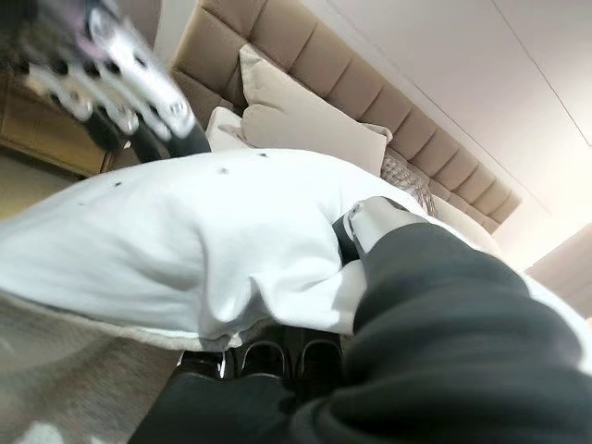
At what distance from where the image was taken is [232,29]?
0.935 metres

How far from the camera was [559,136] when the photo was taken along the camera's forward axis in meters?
1.567

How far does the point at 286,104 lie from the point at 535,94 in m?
1.357

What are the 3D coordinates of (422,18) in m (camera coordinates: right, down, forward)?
(0.535, -0.835, 1.151)

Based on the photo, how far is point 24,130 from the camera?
27.88 inches

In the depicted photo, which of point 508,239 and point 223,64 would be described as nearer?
point 223,64

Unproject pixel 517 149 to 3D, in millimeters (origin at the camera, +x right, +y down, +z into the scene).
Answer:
(1267, -418, 1580)

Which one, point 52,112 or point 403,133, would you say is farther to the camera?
point 403,133

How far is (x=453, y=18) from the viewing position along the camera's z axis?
1164 mm

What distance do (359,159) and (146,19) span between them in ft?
2.776

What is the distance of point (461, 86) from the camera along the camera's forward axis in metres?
1.335

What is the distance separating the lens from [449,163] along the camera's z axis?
4.564 ft

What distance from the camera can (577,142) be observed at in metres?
1.607

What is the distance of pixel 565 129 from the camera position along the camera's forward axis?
154.4 centimetres

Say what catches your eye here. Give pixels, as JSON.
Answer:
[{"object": "cloth", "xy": [186, 223]}]

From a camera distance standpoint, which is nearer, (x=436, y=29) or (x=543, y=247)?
(x=436, y=29)

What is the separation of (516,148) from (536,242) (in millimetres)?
923
